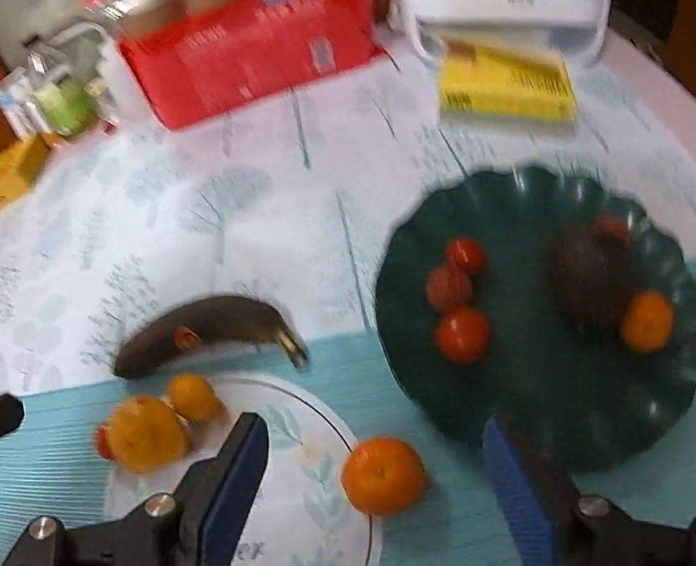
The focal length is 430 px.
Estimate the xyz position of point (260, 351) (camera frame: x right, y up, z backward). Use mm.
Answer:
(-62, -48, -297)

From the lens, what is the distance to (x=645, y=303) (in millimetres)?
222

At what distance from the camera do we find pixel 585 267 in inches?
9.09

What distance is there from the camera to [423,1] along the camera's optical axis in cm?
38.5

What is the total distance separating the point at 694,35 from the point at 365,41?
6.281 feet

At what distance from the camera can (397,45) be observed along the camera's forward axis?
517 mm

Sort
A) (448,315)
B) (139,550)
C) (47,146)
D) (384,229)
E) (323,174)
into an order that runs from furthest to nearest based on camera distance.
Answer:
(47,146)
(323,174)
(384,229)
(448,315)
(139,550)

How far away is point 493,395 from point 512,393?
1.3cm

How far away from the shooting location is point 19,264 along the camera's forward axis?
417mm

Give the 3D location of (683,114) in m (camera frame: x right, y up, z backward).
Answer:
(0.405, 0.216, -0.376)

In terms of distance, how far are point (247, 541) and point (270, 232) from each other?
0.241 m

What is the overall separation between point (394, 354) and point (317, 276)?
0.100 metres

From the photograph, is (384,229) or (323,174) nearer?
(384,229)

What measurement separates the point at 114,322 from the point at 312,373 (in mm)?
193

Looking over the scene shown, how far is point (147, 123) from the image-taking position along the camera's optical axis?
1.702 ft

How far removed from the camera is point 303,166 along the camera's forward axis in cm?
39.9

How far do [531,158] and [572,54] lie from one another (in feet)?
0.740

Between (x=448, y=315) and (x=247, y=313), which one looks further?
(x=247, y=313)

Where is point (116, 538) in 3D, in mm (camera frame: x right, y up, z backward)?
(-45, -48, -63)

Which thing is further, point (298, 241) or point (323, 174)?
point (323, 174)

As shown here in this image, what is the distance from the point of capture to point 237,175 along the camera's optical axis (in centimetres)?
40.9

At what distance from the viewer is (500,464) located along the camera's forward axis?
9.6cm

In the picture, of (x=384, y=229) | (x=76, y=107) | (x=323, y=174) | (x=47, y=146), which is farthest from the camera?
(x=47, y=146)
